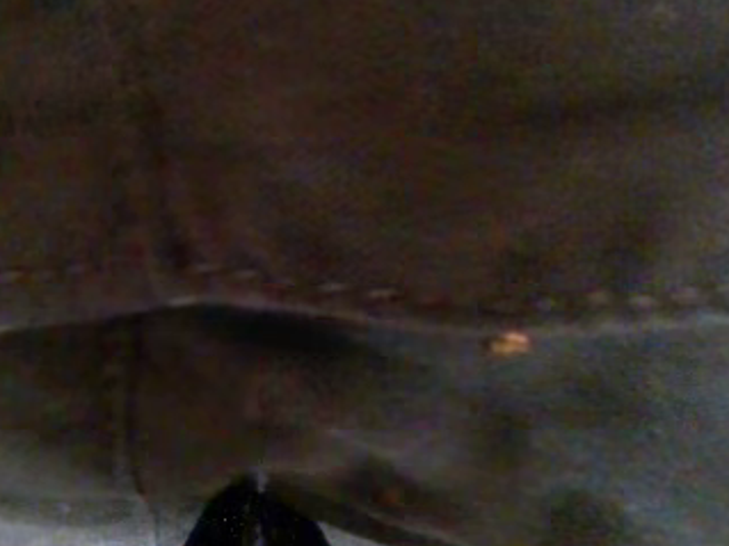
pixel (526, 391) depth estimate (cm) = 10.2
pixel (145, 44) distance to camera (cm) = 8.5
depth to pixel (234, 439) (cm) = 9.3
